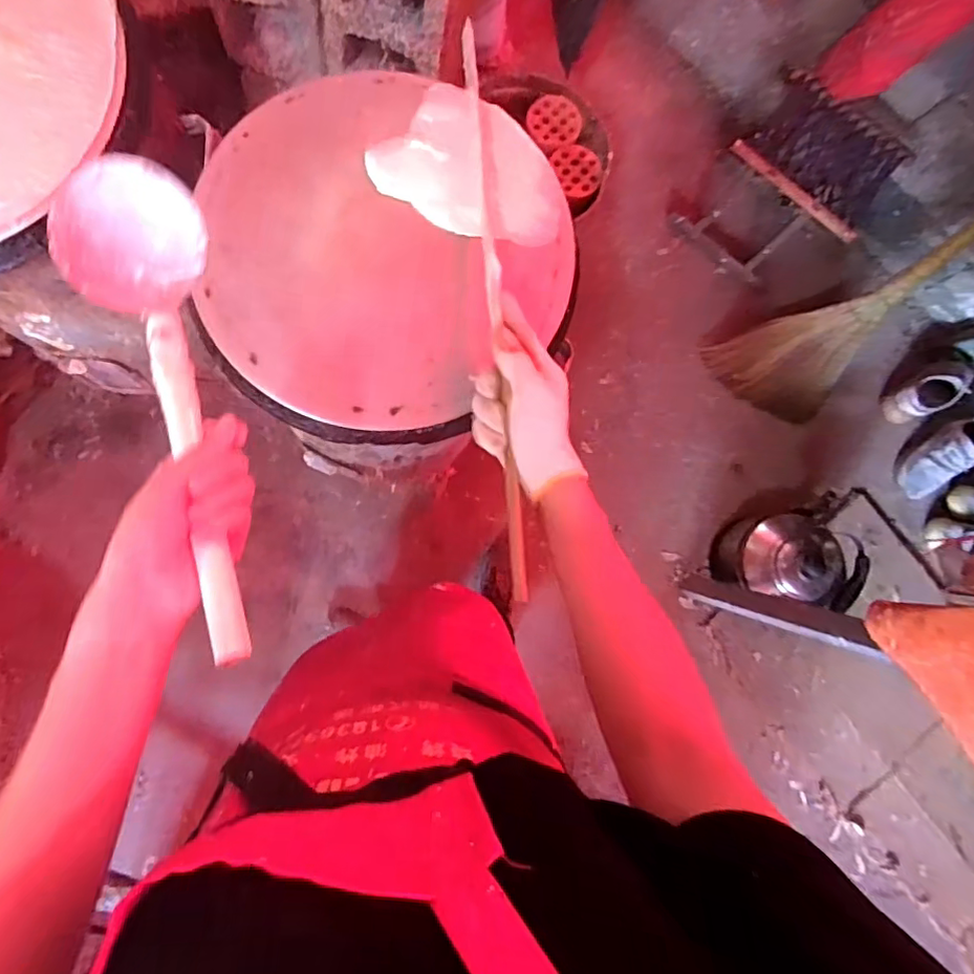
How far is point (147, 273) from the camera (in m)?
0.34
